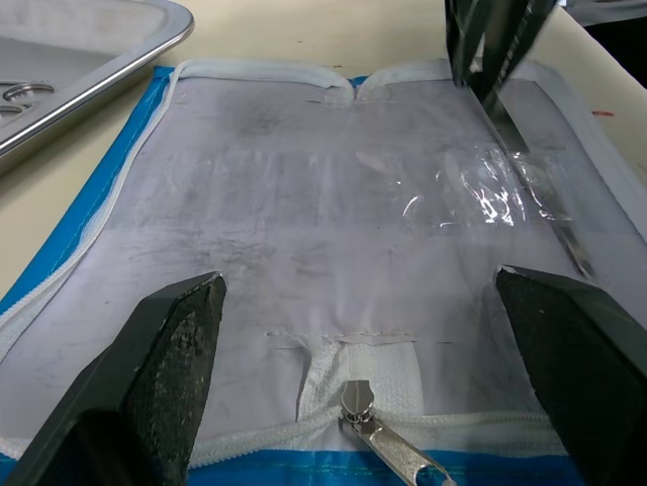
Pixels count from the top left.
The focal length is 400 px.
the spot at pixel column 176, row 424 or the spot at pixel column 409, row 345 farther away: The spot at pixel column 409, row 345.
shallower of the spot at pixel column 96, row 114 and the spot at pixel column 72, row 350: The spot at pixel column 72, row 350.
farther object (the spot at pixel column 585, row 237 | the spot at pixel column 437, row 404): The spot at pixel column 585, row 237.
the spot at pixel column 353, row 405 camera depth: 8.8 centimetres.
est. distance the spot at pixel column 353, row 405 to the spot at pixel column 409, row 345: 2.1 centimetres.
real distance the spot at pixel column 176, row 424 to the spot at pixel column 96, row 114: 17.0 centimetres.
